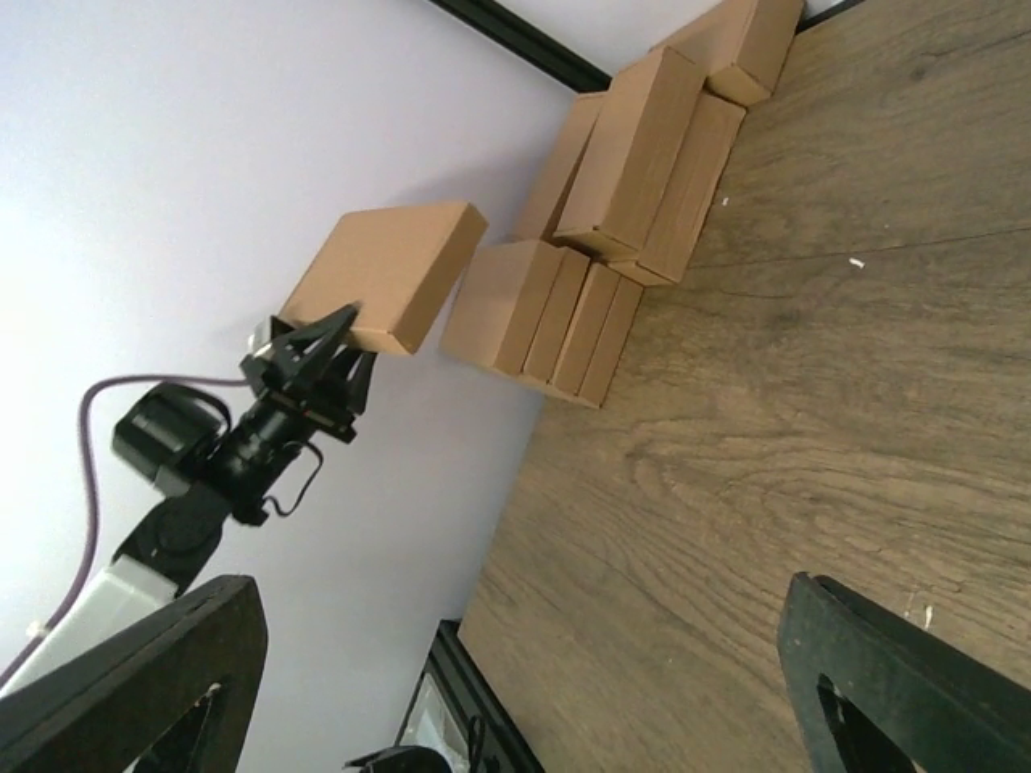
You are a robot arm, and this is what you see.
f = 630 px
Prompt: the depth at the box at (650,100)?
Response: That's 22 in.

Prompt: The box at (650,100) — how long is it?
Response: It comes to about 8 in.

